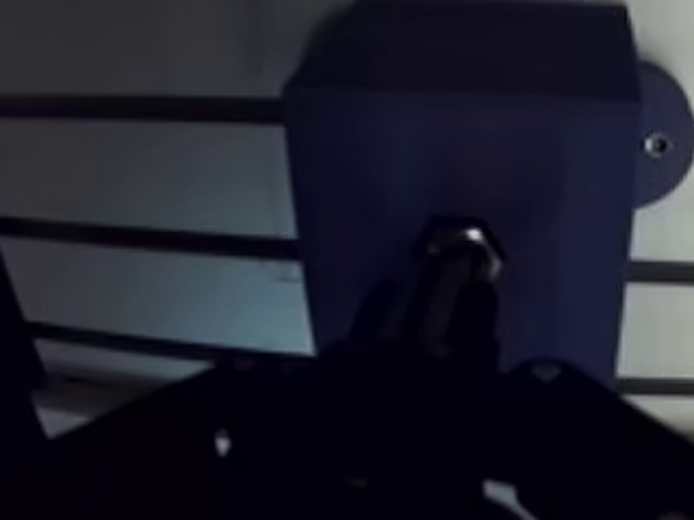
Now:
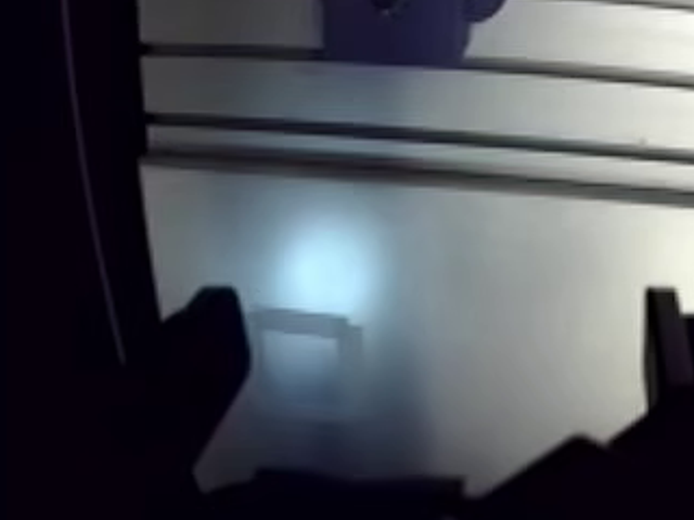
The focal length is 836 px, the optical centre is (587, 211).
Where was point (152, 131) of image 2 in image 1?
[43, 348]
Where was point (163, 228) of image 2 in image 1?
hidden
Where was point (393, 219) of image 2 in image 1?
hidden
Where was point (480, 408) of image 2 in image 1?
out of view
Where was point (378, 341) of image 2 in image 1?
out of view
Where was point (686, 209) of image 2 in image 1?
out of view
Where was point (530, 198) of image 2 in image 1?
out of view
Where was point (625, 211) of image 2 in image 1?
out of view
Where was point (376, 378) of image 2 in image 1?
out of view
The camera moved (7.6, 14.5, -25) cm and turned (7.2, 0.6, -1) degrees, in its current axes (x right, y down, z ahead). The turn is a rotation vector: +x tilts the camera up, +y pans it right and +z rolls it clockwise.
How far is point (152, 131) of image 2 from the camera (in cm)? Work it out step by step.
Same point in image 1: (43, 348)
Lens distortion: too large to triangulate
Depth by eye ≈ 52.8 cm
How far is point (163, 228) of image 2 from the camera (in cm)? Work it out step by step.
Same point in image 1: hidden, so can't triangulate
Depth by eye ≈ 54.2 cm
